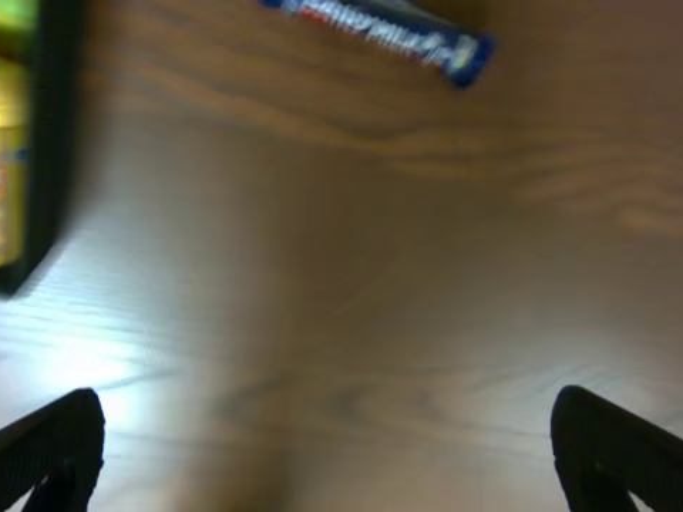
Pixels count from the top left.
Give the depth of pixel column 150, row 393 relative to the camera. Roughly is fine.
About 33 cm from the camera.
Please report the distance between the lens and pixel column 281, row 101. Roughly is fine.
Maybe 29 cm.
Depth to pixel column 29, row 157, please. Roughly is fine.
Looks like 21 cm.
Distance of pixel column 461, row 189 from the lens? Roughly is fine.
The depth is 36 cm.
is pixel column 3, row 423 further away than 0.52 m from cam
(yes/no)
no
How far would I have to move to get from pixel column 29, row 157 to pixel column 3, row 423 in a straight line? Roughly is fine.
Straight line: 21 cm.
